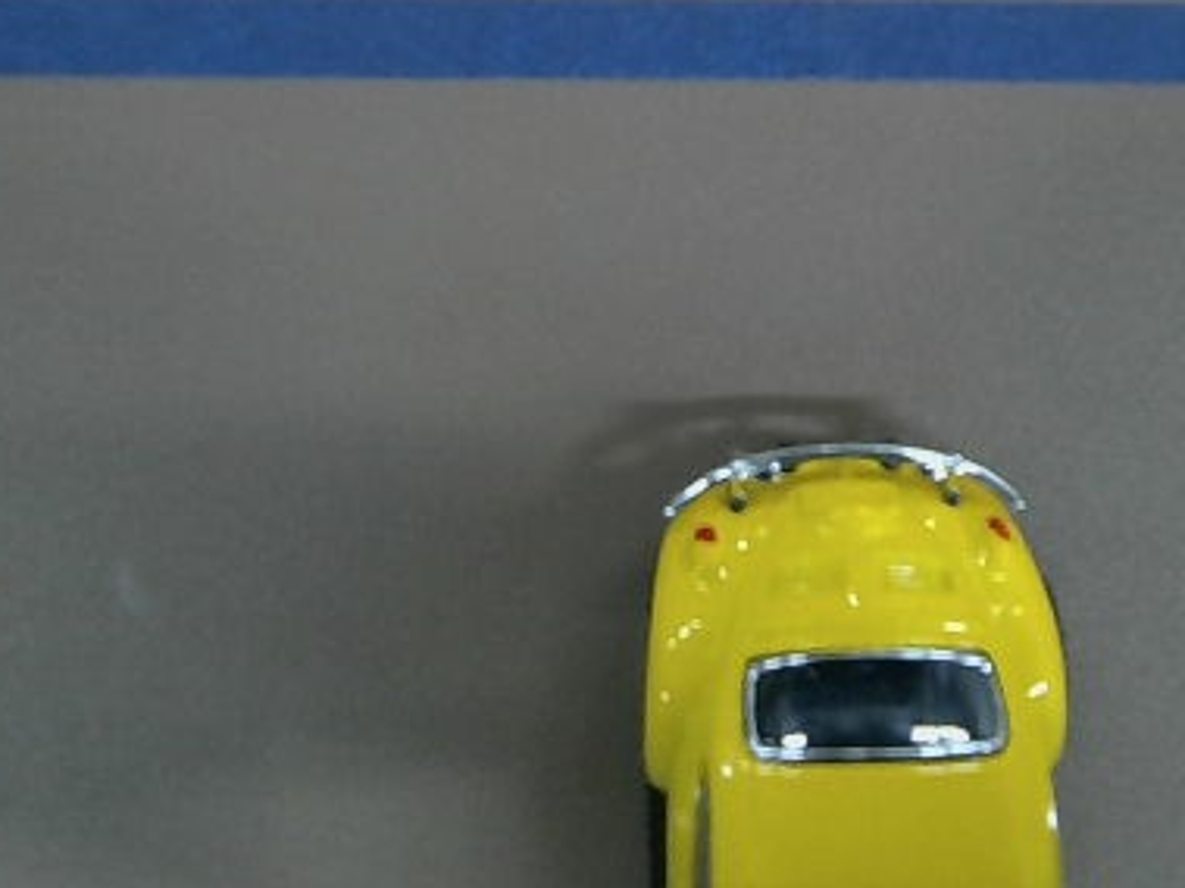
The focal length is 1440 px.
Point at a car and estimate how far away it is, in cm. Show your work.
Location: (858, 708)
Opposite edges: (645, 717), (1067, 717)
Apparent size = 1067 - 645 = 422 px
Physical size ≈ 4.3 cm
Depth = focal length * physical size / apparent size = 1440 * 4.3 / 422 = 14.7 cm
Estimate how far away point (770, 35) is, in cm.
17.8
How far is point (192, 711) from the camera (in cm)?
17.4
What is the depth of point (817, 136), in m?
0.178
